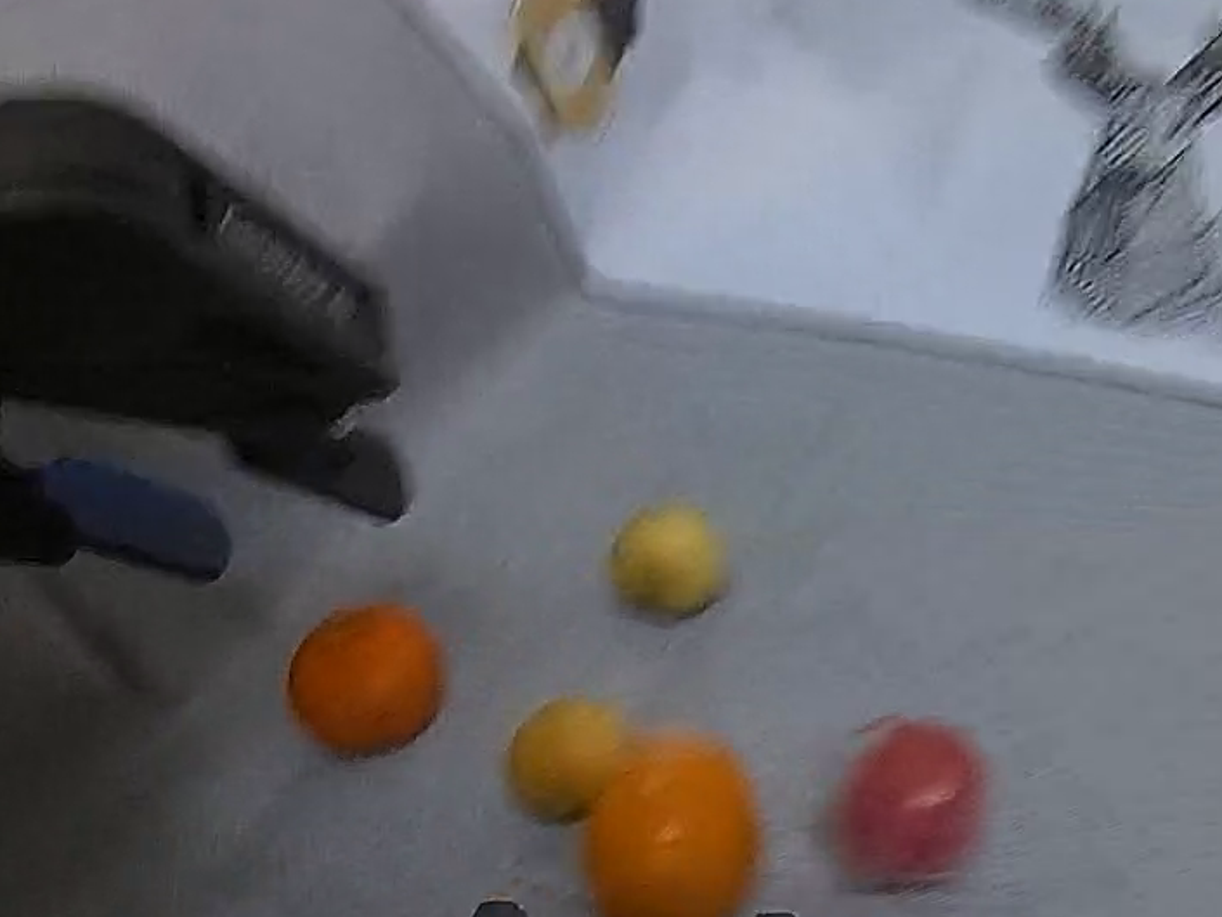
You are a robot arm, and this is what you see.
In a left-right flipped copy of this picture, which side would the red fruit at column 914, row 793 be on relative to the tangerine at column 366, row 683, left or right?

left

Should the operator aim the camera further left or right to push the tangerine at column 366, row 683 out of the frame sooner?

right

